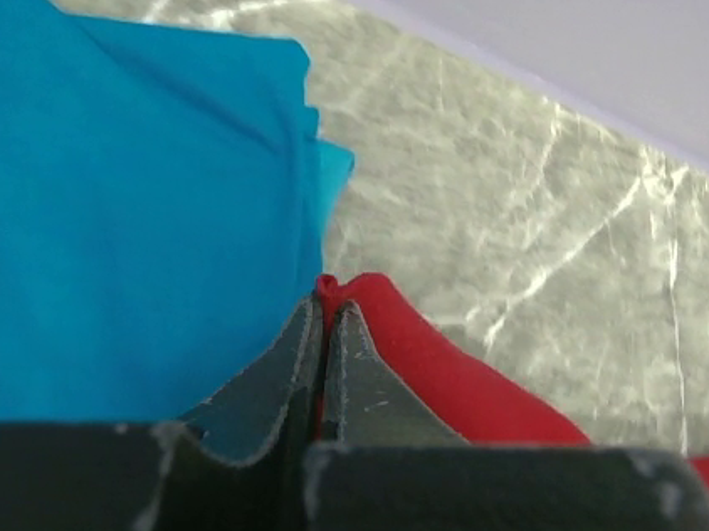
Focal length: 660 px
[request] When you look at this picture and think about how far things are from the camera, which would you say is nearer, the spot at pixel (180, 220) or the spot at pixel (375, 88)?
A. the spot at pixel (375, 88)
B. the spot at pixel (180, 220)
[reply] B. the spot at pixel (180, 220)
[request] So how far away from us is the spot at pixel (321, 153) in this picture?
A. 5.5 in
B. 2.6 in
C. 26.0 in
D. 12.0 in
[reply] D. 12.0 in
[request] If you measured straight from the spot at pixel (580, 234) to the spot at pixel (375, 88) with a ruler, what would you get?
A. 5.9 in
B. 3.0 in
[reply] A. 5.9 in
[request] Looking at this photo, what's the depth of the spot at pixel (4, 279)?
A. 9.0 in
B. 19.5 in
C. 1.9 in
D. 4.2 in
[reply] A. 9.0 in
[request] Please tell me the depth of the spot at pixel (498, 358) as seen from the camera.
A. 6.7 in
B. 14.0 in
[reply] B. 14.0 in
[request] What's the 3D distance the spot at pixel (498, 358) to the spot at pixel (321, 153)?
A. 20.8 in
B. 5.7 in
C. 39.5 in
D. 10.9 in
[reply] B. 5.7 in
